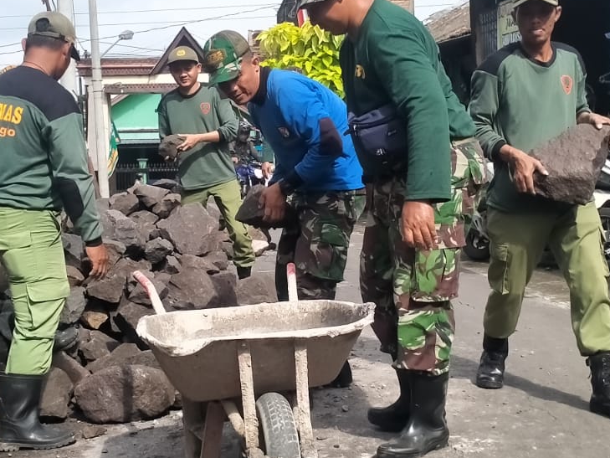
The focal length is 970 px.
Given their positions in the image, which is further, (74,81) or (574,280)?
(74,81)

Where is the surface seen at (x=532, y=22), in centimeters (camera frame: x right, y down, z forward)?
(101, -92, 433)

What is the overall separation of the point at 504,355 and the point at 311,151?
1.42 m

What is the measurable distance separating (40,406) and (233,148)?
12.0ft

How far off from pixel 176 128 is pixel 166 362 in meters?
4.52

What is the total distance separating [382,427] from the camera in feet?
13.4

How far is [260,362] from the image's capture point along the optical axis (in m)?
3.14

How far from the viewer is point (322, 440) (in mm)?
3978

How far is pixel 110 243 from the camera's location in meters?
6.17

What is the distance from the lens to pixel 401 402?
13.2ft

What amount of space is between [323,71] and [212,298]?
21.3 feet

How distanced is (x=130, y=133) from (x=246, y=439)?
27.2 metres

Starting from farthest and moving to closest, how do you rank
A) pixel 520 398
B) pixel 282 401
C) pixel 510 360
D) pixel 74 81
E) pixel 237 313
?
pixel 74 81 > pixel 510 360 > pixel 520 398 > pixel 237 313 > pixel 282 401

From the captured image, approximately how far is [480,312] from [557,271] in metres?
2.45

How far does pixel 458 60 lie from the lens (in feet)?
59.5

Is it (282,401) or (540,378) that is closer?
(282,401)

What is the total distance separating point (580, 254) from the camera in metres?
4.28

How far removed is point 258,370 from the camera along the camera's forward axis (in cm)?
318

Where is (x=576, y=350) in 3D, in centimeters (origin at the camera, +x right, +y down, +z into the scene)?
(159, 71, 571)

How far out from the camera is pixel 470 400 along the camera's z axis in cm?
451

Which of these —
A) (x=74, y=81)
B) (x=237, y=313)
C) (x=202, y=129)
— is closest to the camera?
(x=237, y=313)

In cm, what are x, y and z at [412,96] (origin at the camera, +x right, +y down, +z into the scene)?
(38, -47, 344)
